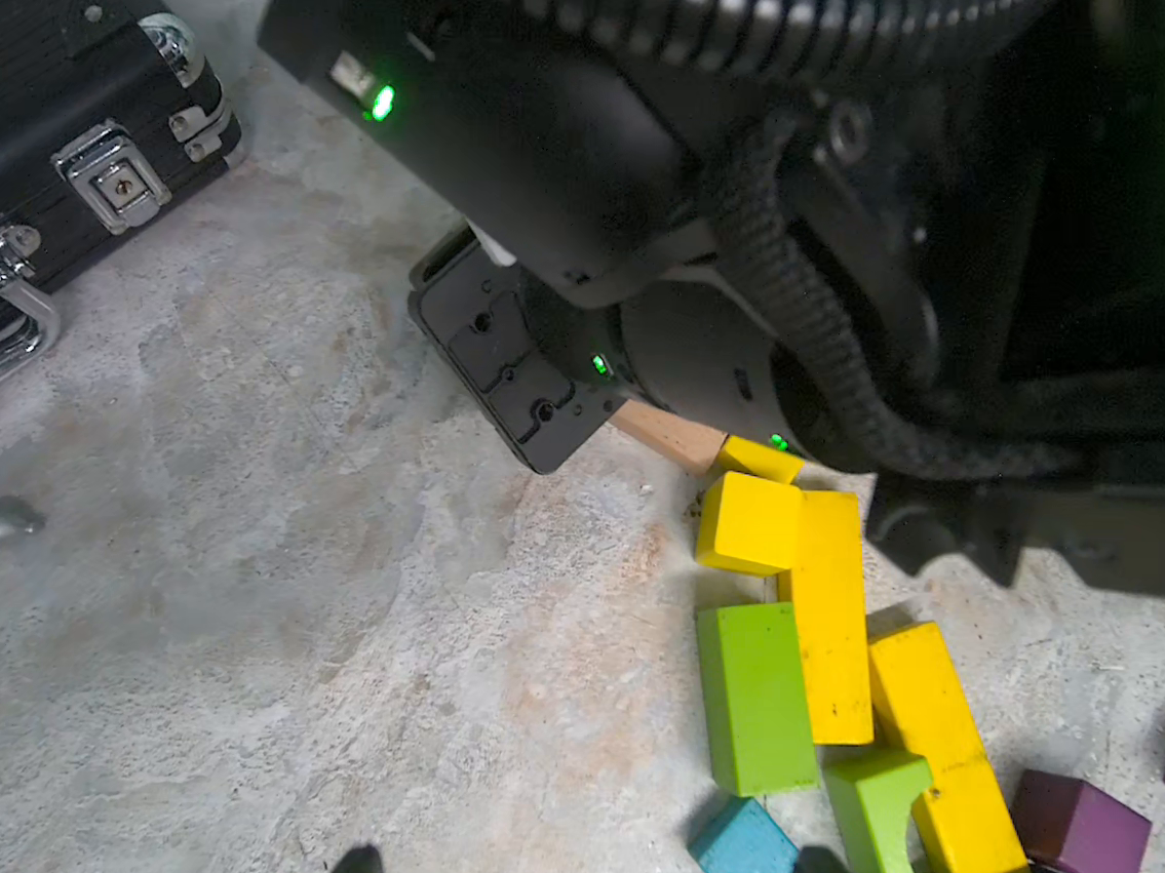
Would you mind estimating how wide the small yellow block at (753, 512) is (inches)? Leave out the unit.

1.4

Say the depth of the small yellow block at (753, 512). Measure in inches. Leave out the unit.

10.1

